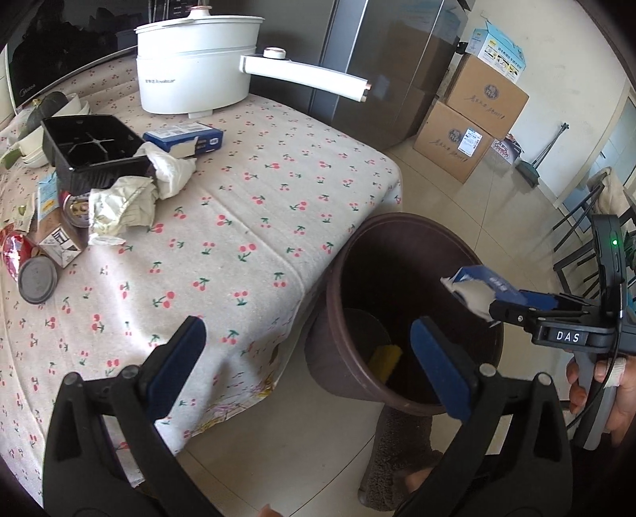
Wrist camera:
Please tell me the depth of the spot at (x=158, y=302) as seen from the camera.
6.2 inches.
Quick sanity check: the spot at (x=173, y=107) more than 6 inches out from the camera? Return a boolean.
True
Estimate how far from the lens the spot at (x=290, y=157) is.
11.8 inches.
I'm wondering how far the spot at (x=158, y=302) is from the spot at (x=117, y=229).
2.9 inches.
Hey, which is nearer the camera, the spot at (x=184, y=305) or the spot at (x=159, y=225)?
The spot at (x=184, y=305).
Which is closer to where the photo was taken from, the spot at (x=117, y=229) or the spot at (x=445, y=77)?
The spot at (x=117, y=229).
